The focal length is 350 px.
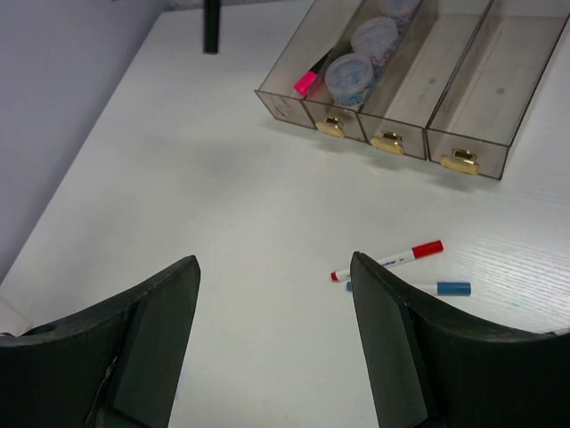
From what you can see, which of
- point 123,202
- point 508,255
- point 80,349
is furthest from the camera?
point 123,202

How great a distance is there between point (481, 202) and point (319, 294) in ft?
0.65

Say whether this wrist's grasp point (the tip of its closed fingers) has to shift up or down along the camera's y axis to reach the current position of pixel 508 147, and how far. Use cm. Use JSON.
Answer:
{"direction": "up", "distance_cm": 8.1}

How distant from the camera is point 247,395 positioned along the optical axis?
38.9cm

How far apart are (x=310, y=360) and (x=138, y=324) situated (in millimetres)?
320

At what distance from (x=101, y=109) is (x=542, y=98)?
0.80 metres

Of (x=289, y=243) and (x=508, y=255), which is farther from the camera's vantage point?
(x=289, y=243)

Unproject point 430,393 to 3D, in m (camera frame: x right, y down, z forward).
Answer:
(0.028, 0.035, 0.069)

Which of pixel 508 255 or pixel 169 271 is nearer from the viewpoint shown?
pixel 169 271

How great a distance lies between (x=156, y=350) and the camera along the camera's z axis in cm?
10.1

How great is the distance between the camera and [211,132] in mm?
577

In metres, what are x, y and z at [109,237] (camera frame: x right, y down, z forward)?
(-0.295, 0.035, 0.582)

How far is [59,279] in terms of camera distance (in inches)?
23.37

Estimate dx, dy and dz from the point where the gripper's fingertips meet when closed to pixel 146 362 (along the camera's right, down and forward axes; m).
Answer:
(-0.033, 0.020, -0.055)

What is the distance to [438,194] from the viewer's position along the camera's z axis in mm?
388

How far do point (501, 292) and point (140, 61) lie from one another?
0.79m

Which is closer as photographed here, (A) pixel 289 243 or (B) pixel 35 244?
(A) pixel 289 243

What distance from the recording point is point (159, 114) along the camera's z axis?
656mm

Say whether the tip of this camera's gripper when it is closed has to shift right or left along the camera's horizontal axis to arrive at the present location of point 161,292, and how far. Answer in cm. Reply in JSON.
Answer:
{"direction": "left", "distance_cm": 3.2}

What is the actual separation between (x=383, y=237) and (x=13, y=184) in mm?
693

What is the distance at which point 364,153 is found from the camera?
0.45m

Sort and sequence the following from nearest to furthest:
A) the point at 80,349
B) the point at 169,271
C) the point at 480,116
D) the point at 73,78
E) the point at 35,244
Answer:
the point at 80,349 < the point at 169,271 < the point at 480,116 < the point at 35,244 < the point at 73,78

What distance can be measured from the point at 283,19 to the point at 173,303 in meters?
0.63

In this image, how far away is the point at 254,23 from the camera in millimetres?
645

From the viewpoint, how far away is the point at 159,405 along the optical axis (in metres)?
0.10

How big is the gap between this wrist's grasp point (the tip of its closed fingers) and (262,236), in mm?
313

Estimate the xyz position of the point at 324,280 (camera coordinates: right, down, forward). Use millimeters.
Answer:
(43, 73, 404)
